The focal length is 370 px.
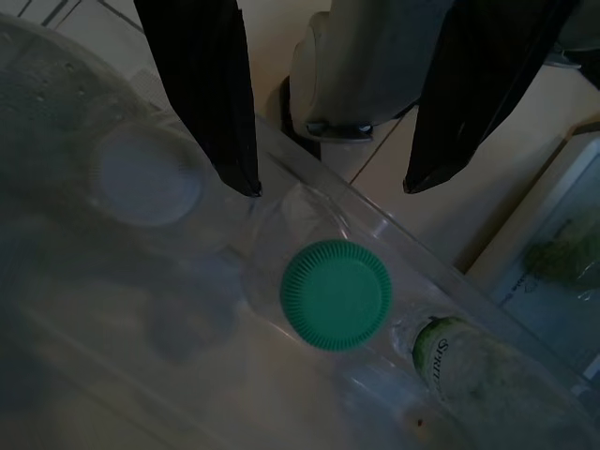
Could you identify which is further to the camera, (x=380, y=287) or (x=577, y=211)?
(x=577, y=211)

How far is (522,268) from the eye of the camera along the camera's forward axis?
1.907ft

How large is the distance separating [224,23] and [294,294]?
67 millimetres

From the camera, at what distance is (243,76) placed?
0.271 ft

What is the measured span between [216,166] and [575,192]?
67.9cm

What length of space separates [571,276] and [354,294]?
0.651m

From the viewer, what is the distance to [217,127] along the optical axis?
8.0 centimetres

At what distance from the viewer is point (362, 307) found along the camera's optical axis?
0.344ft

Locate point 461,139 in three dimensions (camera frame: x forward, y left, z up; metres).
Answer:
(0.084, -0.037, 0.021)

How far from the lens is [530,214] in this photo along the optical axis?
629 millimetres

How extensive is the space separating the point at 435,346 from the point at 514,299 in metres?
0.411

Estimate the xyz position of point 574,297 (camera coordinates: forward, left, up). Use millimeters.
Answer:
(617, -461, -111)

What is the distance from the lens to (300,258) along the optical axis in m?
0.105

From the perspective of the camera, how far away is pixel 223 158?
91 millimetres

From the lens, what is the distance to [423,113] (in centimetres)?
9.8

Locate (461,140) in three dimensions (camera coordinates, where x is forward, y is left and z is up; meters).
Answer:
(0.084, -0.037, 0.021)

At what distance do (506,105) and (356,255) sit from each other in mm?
51

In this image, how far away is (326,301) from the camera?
104 millimetres

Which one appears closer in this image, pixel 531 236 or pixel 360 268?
pixel 360 268

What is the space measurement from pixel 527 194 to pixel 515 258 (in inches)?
5.25

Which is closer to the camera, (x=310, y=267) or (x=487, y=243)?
(x=310, y=267)
